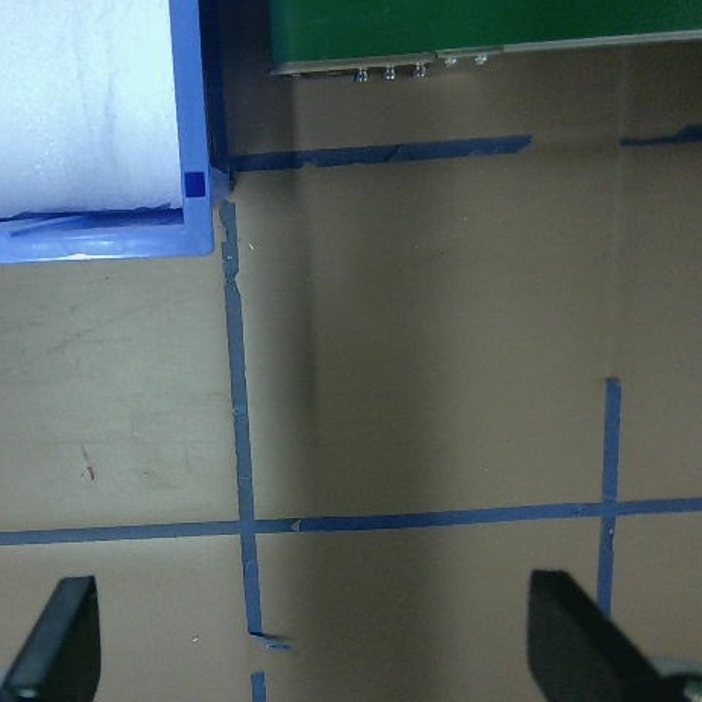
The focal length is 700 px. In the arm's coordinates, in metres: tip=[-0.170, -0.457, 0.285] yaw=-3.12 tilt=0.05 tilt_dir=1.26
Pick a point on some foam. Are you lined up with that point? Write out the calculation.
Foam: pixel (34, 78)
Where the gripper would land: (283, 355)
Offset right in the picture ~ -0.136 m
Offset up in the picture ~ 0.165 m
Picture right, in the arm's axes = (cos(yaw), sin(yaw)) = (cos(-3.12), sin(-3.12)) = (-1.000, -0.022)
Picture up, in the arm's axes = (-sin(yaw), cos(yaw)) = (0.022, -1.000)
Move = offset right * picture right + offset up * picture up = -0.136 * (-1.000, -0.022) + 0.165 * (0.022, -1.000) = (0.140, -0.162) m
New position = tip + move = (-0.170, -0.457) + (0.140, -0.162) = (-0.030, -0.619) m
Length of the move = sqrt(0.140**2 + (-0.162)**2) = 0.214 m
Lined up (within 0.02 m)? 0.214 >= 0.02, so no
